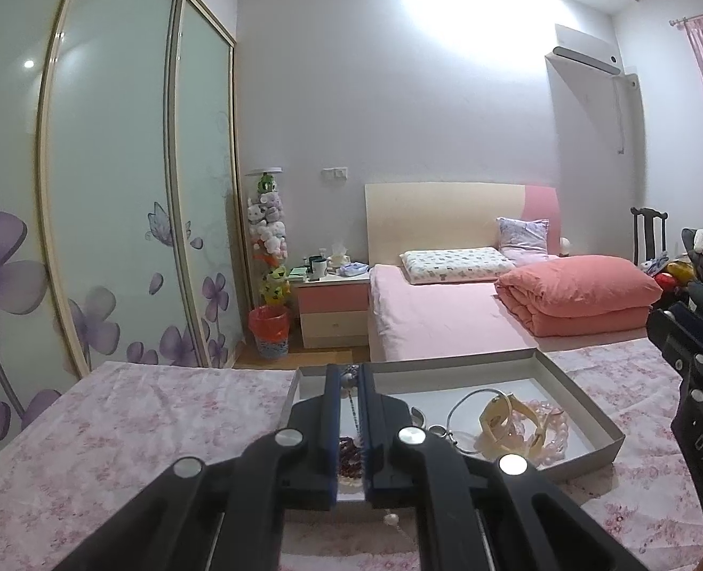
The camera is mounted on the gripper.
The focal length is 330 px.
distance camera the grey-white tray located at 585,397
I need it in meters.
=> About 0.273 m.
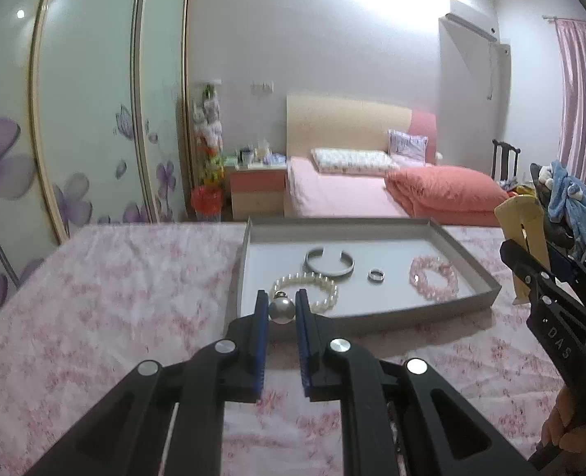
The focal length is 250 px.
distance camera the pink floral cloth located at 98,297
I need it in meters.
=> About 0.248 m.
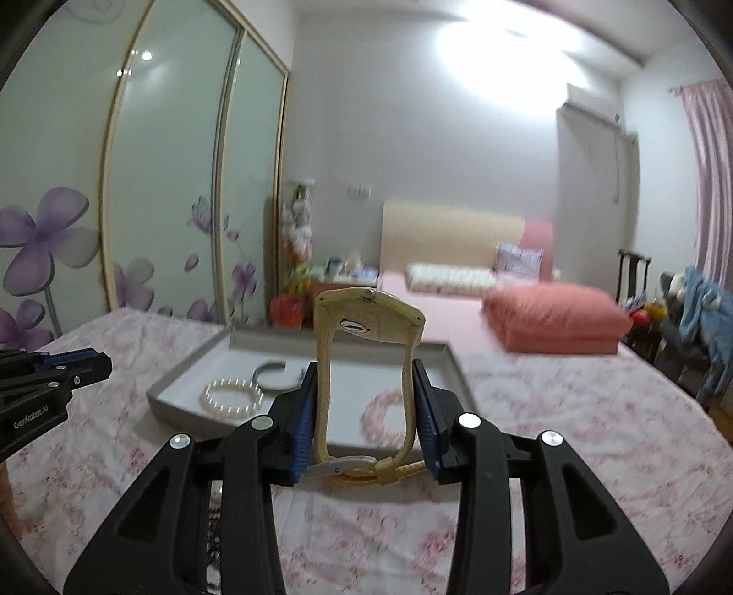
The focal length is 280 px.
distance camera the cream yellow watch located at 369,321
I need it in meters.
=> About 0.116 m.
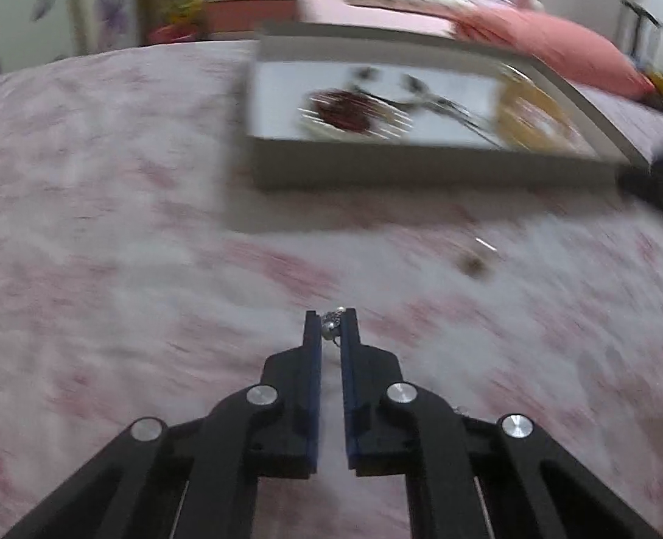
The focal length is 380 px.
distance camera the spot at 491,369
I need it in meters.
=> About 0.151 m.
